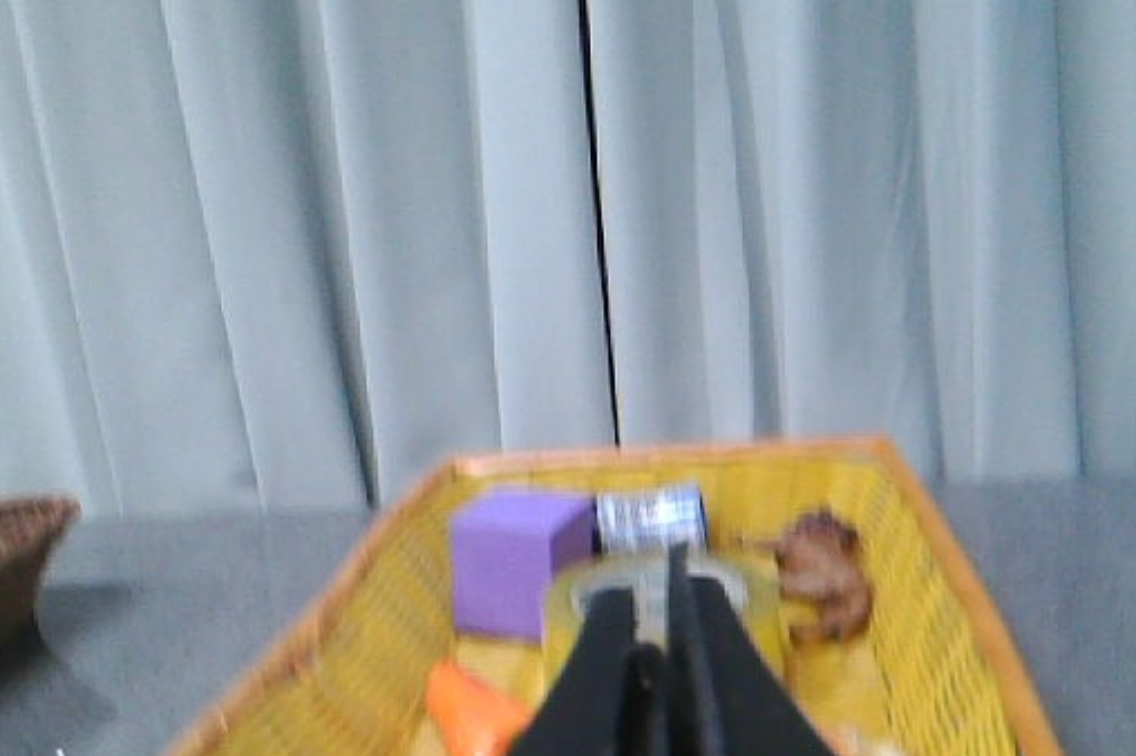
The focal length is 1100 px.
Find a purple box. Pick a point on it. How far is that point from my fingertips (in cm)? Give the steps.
Where the fingertips would meet: pixel (667, 669), depth ≈ 11.7 cm
Purple box: pixel (515, 537), depth ≈ 56.2 cm
Forward = object depth − fingertip depth = 56.2 − 11.7 = 44.5 cm
Right of the fingertips ≈ -6.6 cm
Down from the fingertips ≈ 5.5 cm
Distance = √(forward² + right² + down²) = √(44.5² + (-6.6)² + 5.5²) = 45.3 cm
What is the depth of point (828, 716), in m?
0.490
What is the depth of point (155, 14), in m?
0.781
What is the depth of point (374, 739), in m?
0.473
